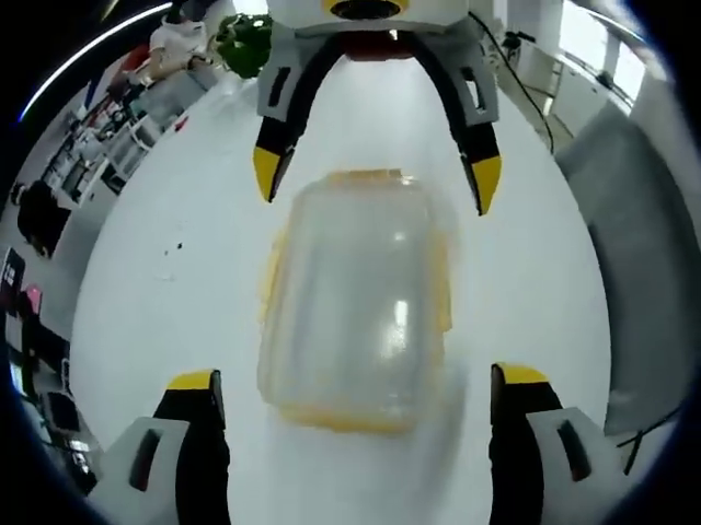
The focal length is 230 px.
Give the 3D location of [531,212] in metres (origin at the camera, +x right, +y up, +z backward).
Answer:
(0.218, 0.063, -0.224)

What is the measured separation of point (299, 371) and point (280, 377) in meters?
0.020

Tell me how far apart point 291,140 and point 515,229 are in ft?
0.795

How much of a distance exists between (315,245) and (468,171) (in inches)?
6.46

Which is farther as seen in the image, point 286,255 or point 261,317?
point 286,255

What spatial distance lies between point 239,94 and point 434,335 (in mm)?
862

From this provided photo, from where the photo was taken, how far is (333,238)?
0.791ft

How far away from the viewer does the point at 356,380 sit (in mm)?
179

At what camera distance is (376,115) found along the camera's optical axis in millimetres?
342

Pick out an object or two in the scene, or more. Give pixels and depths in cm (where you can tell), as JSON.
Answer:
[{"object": "green plant", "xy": [236, 33]}, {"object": "clear plastic food container", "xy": [356, 300]}, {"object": "white table", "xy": [164, 328], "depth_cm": 22.3}, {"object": "grey fabric-covered seat", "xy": [647, 273]}]

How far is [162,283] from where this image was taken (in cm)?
25.5

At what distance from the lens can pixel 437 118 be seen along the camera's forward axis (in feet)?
1.055

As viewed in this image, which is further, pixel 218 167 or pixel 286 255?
pixel 218 167

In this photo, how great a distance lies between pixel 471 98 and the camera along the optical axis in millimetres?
97

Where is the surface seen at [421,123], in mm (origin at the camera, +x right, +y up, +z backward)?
(105, 229, -318)

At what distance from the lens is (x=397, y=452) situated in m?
0.146

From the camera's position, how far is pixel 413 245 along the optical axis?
0.226 m
